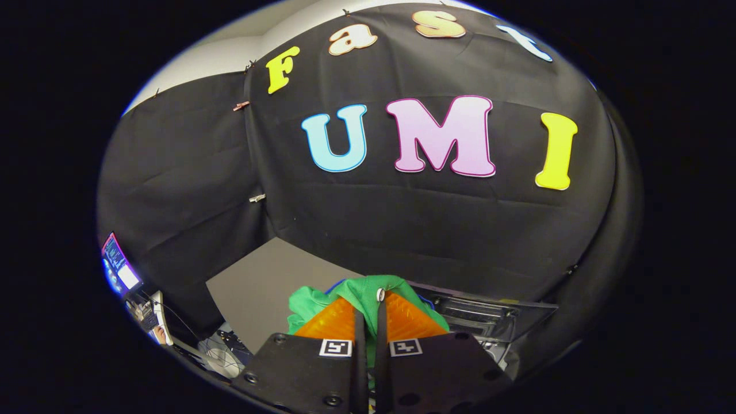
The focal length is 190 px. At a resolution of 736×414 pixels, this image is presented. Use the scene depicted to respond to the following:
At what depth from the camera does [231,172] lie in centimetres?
88.2

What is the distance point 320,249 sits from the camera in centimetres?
119.4

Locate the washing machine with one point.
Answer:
(489,316)

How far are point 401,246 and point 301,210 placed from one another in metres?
0.629

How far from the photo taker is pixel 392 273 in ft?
3.413

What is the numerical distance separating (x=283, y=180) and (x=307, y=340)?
1.080 meters

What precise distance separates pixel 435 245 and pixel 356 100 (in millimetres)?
793

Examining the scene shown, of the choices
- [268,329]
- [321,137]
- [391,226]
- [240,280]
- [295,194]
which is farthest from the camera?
[295,194]

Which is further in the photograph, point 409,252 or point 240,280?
point 409,252

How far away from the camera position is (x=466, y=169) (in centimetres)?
58.7

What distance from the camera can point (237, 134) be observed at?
0.857 meters

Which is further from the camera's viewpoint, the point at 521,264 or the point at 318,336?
the point at 521,264

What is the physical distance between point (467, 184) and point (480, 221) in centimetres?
18.7

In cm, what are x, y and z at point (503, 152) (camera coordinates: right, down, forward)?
(44.9, -23.2, 49.0)

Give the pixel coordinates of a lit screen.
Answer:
(118, 264)

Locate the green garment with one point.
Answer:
(368, 290)

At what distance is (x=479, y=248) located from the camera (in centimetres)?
72.2

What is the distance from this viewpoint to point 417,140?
605mm

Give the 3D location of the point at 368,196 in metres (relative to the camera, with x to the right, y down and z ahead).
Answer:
(-0.020, -0.072, 0.815)

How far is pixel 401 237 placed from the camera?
867 mm

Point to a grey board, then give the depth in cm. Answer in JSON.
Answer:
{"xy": [259, 282], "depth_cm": 42.3}
